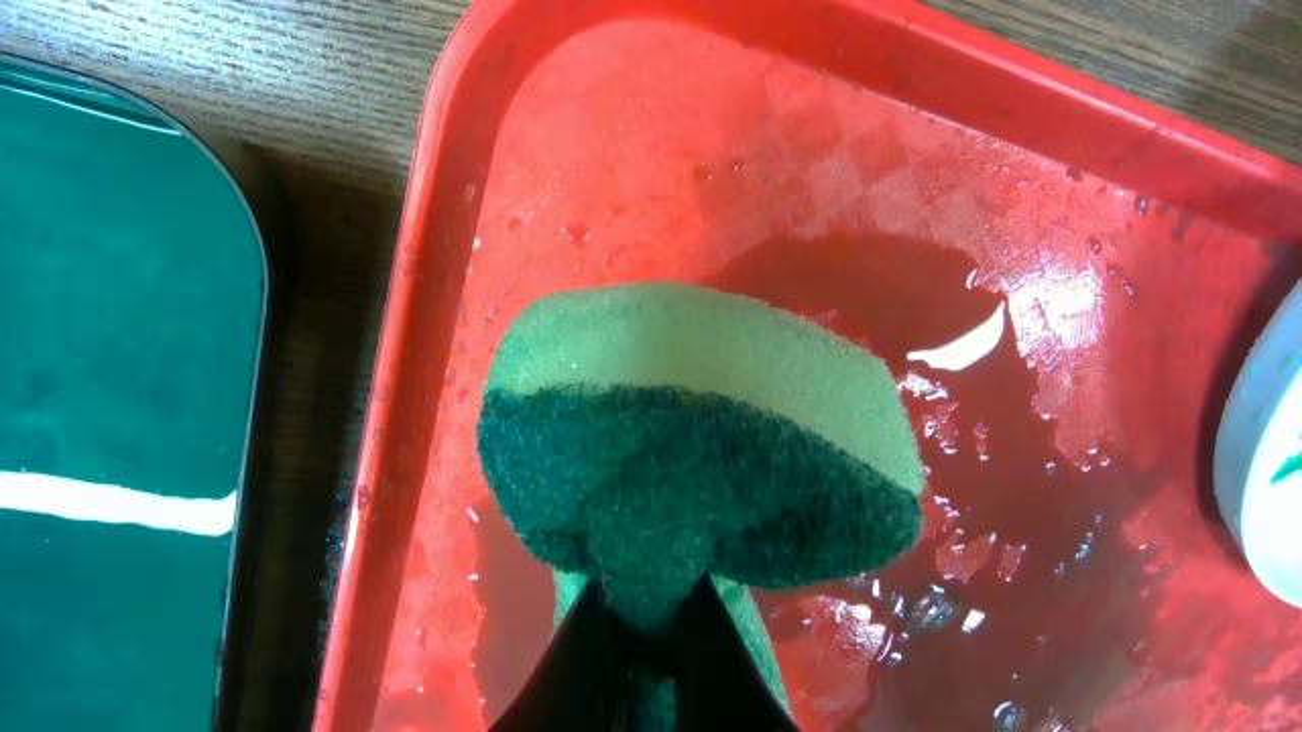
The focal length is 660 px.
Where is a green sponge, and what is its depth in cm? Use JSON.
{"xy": [698, 446], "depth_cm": 7.8}
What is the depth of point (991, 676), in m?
0.225
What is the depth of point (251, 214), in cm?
12.6
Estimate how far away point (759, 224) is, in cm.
15.4
